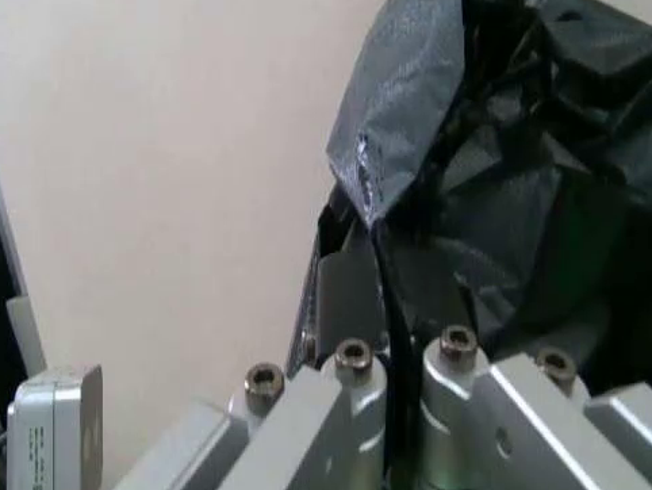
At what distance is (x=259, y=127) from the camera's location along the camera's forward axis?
371 millimetres

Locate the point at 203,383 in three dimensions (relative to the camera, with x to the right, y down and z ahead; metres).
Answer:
(-0.124, 0.105, 0.447)

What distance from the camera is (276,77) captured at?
35.6 centimetres

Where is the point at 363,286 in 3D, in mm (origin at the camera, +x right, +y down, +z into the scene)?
(9, 8, 109)

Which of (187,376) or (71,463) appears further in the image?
(187,376)

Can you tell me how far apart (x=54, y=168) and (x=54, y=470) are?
1.414 ft

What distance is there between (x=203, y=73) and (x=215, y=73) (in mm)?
14

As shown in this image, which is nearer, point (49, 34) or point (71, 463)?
point (71, 463)

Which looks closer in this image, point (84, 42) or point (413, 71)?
point (413, 71)

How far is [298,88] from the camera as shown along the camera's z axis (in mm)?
348

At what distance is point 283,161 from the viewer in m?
0.364

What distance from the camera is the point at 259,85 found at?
36.5 cm

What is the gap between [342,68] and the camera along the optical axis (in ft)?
1.075

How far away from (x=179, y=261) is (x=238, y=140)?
0.122 m

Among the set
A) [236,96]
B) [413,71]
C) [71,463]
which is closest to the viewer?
[413,71]

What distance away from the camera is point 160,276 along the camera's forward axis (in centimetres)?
45.7

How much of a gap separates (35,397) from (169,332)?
0.297 metres

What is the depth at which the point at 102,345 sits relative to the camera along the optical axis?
525 mm

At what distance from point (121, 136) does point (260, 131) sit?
180 mm

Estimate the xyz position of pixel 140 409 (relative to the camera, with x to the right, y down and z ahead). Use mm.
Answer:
(-214, 142, 506)

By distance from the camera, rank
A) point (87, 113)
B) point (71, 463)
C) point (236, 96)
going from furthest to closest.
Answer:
point (87, 113)
point (236, 96)
point (71, 463)

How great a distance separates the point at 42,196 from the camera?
0.540 meters

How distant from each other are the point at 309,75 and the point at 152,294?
254mm
